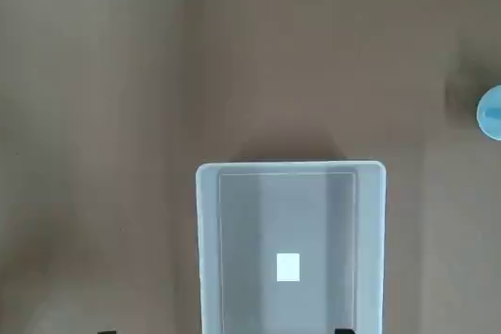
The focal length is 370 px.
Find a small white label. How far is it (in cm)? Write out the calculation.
Position in the image: (287, 261)
Edge pixels: (288, 253), (288, 281)
Size in the image = 281 − 253 = 28 px
Actual size ≈ 4.6 cm
Depth = focal length × actual size / size in the image = 370 × 4.6 / 28 = 60.8 cm
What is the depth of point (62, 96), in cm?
57.2
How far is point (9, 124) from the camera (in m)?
0.581
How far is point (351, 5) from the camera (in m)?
0.534
